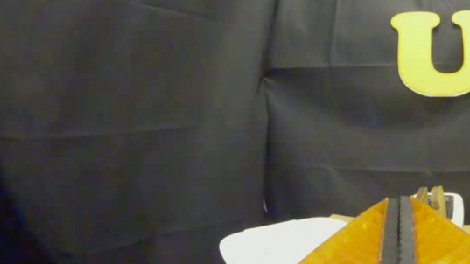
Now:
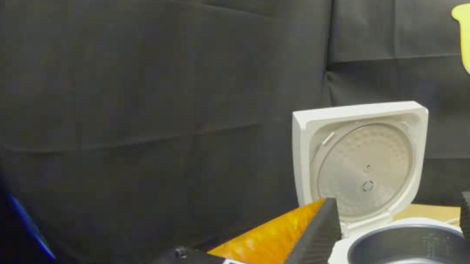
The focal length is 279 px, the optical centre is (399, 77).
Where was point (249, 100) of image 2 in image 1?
[183, 103]
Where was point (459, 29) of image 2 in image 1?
[398, 38]
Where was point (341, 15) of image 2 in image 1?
[283, 20]
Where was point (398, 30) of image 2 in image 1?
[336, 37]
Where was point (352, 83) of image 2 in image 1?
[289, 90]
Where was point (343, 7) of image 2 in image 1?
[286, 12]
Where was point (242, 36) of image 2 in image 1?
[179, 38]
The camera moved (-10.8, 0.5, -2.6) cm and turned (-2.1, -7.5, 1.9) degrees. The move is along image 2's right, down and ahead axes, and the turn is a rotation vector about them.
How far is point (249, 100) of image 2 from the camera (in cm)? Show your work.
Match in image 1: (183, 103)
Lens distortion: too large to triangulate
Depth ~ 80.9 cm
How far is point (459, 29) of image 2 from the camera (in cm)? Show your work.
Match in image 1: (398, 38)
Lens distortion: too large to triangulate
Depth ~ 99.2 cm
